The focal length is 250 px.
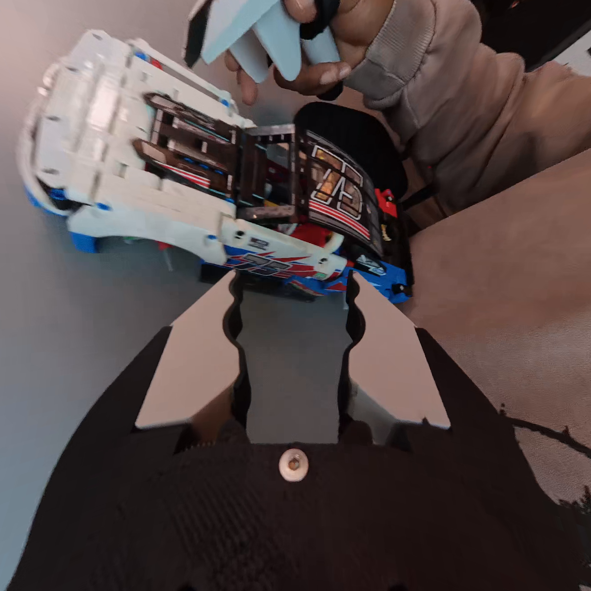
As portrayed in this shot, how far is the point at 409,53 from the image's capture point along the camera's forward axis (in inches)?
8.79

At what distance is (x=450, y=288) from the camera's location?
23.5 centimetres

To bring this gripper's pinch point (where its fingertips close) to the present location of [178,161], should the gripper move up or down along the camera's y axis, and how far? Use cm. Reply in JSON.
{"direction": "up", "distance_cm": 5.6}

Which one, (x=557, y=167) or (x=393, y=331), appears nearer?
(x=393, y=331)

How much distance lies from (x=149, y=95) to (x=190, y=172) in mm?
44

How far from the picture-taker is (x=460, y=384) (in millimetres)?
71

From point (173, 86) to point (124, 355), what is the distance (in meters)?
0.157

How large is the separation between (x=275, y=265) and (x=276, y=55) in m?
0.148

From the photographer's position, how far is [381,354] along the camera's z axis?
8.0 centimetres

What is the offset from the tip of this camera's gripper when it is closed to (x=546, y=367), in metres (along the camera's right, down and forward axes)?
(0.169, 0.063, 0.014)

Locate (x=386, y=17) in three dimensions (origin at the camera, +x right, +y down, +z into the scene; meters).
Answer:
(0.074, -0.227, 0.202)

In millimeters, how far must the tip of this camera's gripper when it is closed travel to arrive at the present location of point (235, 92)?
202

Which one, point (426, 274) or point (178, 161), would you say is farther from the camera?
point (426, 274)

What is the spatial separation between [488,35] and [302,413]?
59.48 inches

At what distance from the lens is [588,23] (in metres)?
0.454

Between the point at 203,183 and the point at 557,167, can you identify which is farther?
the point at 557,167

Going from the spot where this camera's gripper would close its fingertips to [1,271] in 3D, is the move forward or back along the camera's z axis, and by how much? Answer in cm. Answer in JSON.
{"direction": "back", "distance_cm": 3.4}

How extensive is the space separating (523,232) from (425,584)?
0.265 metres

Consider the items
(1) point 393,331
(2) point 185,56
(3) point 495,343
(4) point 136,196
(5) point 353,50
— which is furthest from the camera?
(5) point 353,50

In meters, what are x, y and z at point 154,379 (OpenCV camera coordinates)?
(-0.041, 0.024, 0.072)

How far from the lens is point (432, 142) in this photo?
28.6 cm

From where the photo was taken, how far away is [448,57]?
0.753 feet

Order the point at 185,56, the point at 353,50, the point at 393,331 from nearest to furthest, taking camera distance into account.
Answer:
the point at 393,331, the point at 185,56, the point at 353,50

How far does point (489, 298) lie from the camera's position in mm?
208

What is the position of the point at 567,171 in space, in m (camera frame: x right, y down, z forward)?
(0.237, -0.108, 0.216)

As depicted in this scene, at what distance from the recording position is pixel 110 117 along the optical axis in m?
0.119

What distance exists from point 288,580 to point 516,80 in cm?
41.2
